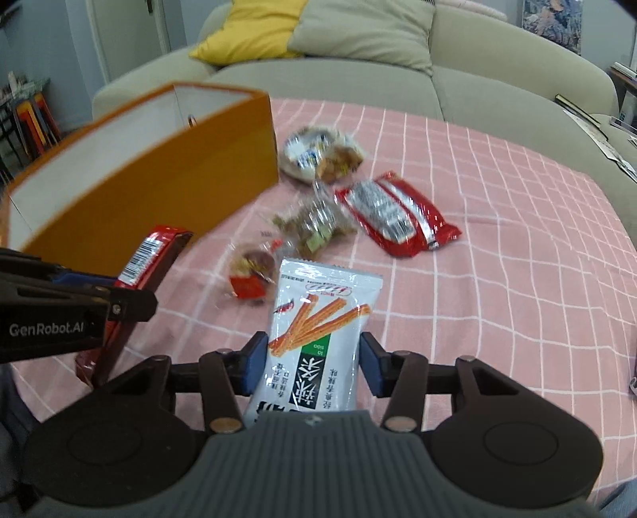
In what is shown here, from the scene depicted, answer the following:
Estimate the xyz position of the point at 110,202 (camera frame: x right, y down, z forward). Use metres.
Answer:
(-0.160, -0.052, 0.189)

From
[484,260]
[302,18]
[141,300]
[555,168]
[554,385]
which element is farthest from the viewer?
[302,18]

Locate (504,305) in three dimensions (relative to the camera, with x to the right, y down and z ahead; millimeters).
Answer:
(171, 32, 229)

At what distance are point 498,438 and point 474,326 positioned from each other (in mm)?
192

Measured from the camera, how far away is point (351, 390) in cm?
12.7

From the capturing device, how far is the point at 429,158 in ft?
1.241

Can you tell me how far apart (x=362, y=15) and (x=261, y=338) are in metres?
1.026

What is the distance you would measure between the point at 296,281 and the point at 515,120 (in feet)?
2.288

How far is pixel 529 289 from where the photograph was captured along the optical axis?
0.238 meters

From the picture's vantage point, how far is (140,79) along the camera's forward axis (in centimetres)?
67.5

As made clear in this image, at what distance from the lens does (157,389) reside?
0.067 metres

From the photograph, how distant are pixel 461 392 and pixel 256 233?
0.253m

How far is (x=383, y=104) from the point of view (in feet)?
1.746

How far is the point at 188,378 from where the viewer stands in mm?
83

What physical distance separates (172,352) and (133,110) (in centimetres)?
34.0

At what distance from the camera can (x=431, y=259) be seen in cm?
26.5

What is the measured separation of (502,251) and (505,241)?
17 millimetres

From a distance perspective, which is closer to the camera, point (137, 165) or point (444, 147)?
point (137, 165)

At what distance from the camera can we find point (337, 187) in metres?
0.337

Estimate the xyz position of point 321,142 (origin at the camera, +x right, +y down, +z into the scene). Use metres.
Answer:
(0.007, -0.142, 0.315)

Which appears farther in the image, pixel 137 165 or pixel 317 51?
pixel 317 51

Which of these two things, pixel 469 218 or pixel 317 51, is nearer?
pixel 469 218

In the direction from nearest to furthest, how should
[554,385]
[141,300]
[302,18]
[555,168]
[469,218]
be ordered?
[141,300] → [554,385] → [469,218] → [555,168] → [302,18]
